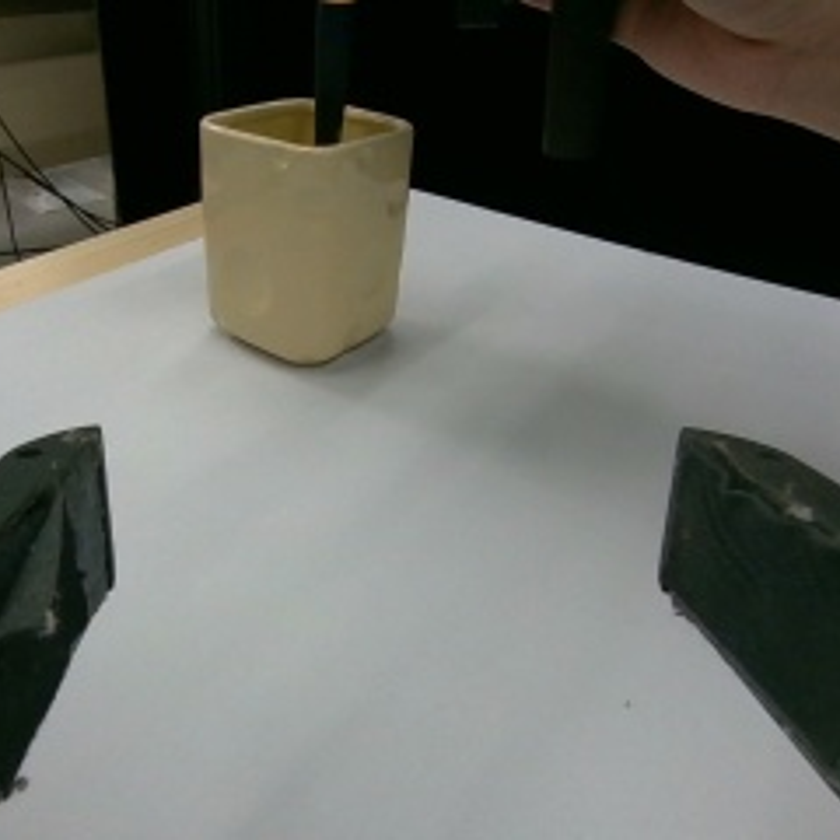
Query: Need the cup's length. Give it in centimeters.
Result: ~13.7 cm
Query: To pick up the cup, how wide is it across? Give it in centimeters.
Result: ~9.8 cm
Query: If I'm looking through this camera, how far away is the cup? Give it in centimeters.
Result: ~34.2 cm
